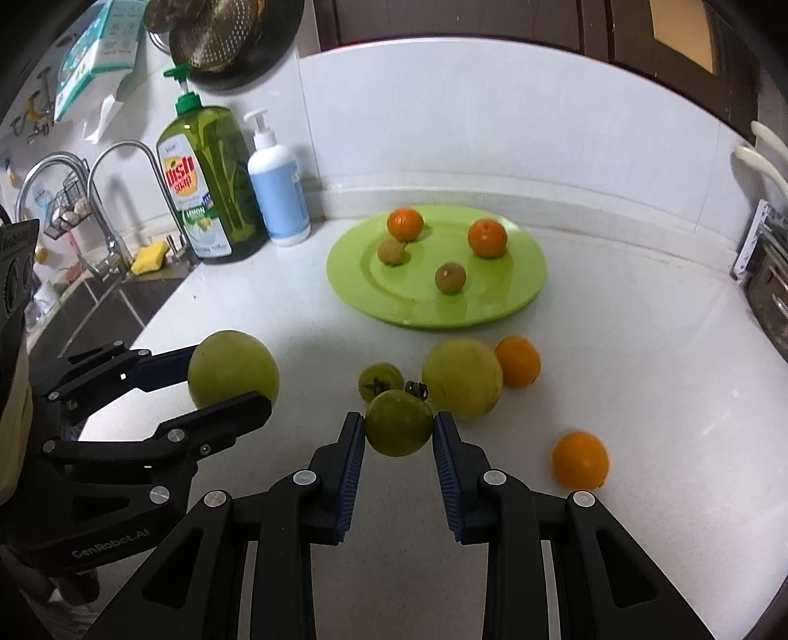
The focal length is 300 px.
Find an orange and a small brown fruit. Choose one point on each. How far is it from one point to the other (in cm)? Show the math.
Orange: pixel (581, 463), depth ≈ 13.6 cm
Small brown fruit: pixel (449, 276), depth ≈ 25.5 cm
Difference across the image ≈ 13.6 cm
Depth difference = 25.5 - 13.6 = 11.9 cm
Total distance = √(difference across the image² + depth difference²) = √(13.6² + 11.9²) = 18.1 cm
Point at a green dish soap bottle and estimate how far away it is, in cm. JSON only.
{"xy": [203, 154], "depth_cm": 25.1}
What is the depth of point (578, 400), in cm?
19.0
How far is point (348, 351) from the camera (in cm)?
24.3
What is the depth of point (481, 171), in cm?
34.0
